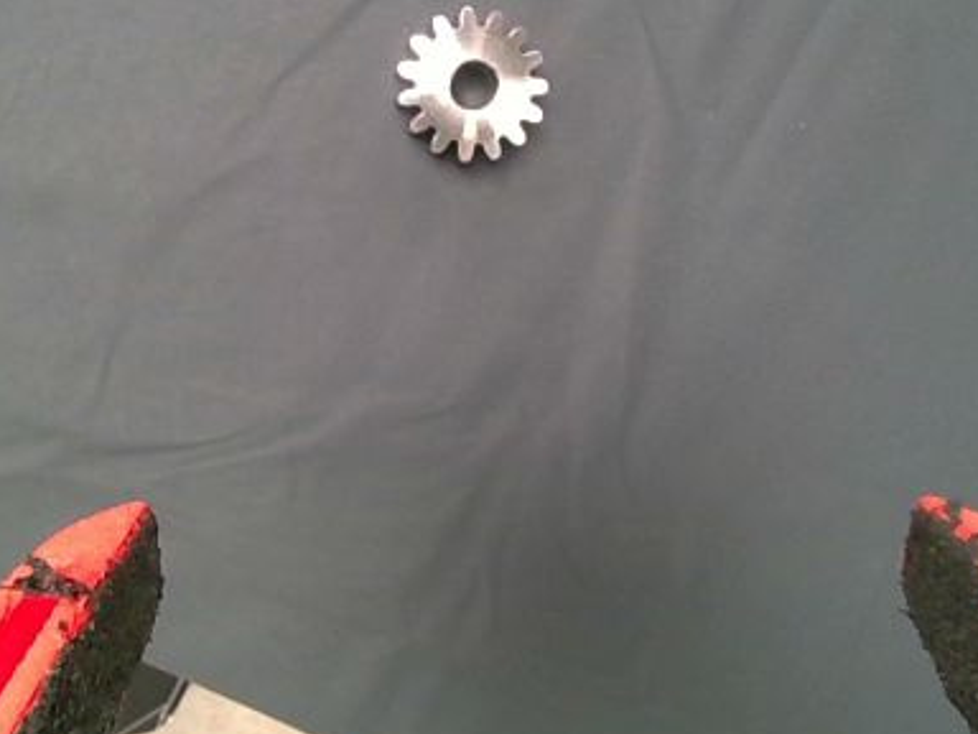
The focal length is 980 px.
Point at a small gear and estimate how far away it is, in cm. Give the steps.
Pixel: (482, 54)
Edges: (429, 37), (523, 143)
Apparent size = sqrt((523 - 429)^2 + (143 - 37)^2) = 142 px
Physical size ≈ 4.7 cm
Depth = focal length * physical size / apparent size = 980 * 4.7 / 142 = 32.4 cm
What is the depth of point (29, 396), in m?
0.347
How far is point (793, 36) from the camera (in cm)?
36.1
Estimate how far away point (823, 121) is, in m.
0.367
